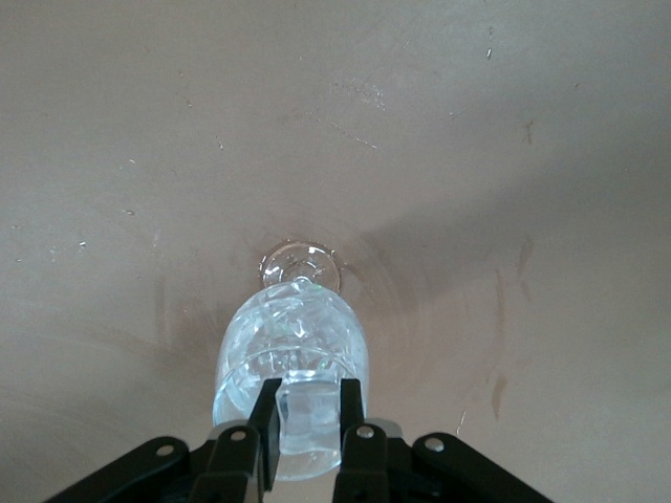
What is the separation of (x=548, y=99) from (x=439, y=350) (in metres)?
0.237

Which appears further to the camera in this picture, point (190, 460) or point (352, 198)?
point (352, 198)

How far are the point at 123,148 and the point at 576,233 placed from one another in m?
0.393

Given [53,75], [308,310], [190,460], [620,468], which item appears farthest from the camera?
[620,468]

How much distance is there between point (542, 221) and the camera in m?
0.356

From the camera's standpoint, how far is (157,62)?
31.2 cm

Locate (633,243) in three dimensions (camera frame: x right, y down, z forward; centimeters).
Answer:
(26.9, -0.9, 36.5)

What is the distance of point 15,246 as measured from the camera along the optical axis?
338 millimetres

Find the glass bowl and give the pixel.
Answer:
(294,341)

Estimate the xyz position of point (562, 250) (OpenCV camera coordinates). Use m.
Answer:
(0.202, -0.002, 0.363)

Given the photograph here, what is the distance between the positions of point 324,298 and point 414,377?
0.211 m

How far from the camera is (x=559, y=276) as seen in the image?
1.208ft

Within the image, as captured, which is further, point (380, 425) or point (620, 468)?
point (620, 468)

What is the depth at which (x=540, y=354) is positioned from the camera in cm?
38.6

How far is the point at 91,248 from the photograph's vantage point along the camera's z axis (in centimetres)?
34.2

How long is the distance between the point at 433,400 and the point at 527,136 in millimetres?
255

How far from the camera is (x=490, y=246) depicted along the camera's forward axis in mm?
359

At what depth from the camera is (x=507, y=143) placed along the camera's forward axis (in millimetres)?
339
